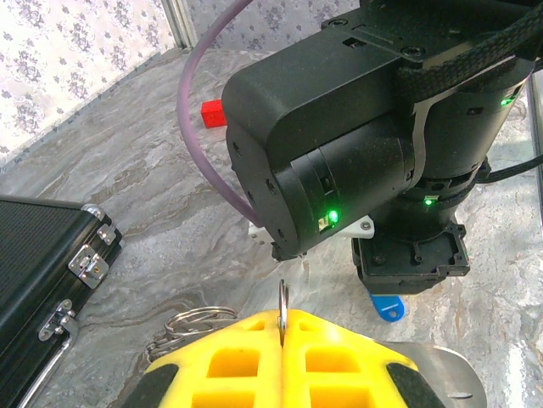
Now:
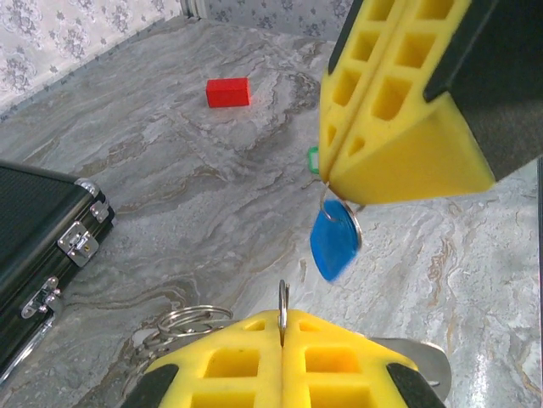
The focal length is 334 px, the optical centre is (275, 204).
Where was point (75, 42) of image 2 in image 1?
[78, 84]
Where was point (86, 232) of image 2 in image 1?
[96, 254]
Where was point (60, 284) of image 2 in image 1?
[74, 306]
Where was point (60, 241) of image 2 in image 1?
[71, 265]
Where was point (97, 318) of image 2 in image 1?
[112, 336]
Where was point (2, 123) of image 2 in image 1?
[16, 165]
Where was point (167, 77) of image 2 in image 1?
[165, 105]
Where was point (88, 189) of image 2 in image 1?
[94, 213]
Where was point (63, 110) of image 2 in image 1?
[70, 147]
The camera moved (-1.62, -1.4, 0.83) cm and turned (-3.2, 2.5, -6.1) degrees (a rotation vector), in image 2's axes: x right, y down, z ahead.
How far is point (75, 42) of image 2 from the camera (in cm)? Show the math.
Same point in image 1: (78, 84)
Lens distortion: small
Without the rotation = (78, 84) rotated by (3.2, -2.5, 6.1) degrees = (69, 37)
Parallax in x = 69 - 75 = -6 px, too small to triangulate
Depth by eye ≈ 58.3 cm
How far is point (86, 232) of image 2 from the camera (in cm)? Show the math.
Same point in image 1: (96, 254)
Lens distortion: small
Without the rotation = (96, 254) rotated by (3.2, -2.5, 6.1) degrees = (74, 216)
Parallax in y = 216 - 232 = -16 px
Pixels from centre = 216 - 204 = 12 px
Depth = (focal length × move down - pixels from centre × move ahead) / parallax = (334 × (-1.4) - 12 × 0.83) / (-16) = (-467.6 - 9.96) / (-16) = -477.56 / (-16) = 29.8 cm
